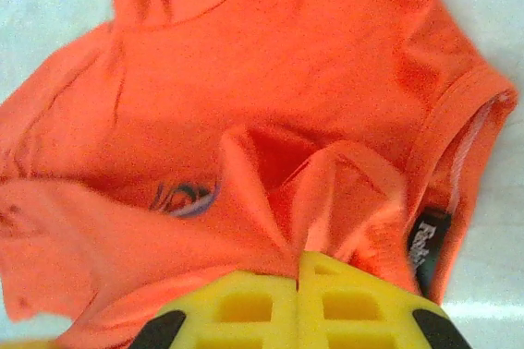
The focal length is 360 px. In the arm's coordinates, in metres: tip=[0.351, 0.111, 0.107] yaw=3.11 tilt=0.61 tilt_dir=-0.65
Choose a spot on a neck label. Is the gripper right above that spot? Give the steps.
Neck label: at (427, 238)
Spot straight below the gripper: (370, 206)
Offset right in the picture ≈ 0.017 m
Offset up in the picture ≈ -0.021 m
Picture right, in the arm's axes = (cos(yaw), sin(yaw)) = (cos(3.11), sin(3.11)) = (-1.000, 0.032)
Picture up, in the arm's axes = (-sin(yaw), cos(yaw)) = (-0.032, -1.000)
Move = offset right · picture right + offset up · picture up = 0.017 · (-1.000, 0.032) + (-0.021) · (-0.032, -1.000) = (-0.016, 0.022) m
New position = tip + move = (0.351, 0.111) + (-0.016, 0.022) = (0.335, 0.133) m
Length of the move = √((-0.016)² + 0.022²) = 0.027 m
Lined up (within 0.02 m)? 0.027 ≥ 0.02, so no
